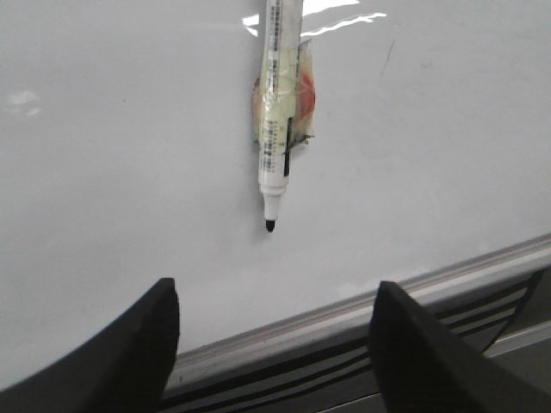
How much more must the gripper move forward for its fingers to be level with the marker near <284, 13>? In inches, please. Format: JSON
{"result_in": 3.6}
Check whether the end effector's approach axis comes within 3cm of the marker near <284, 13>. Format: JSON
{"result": false}
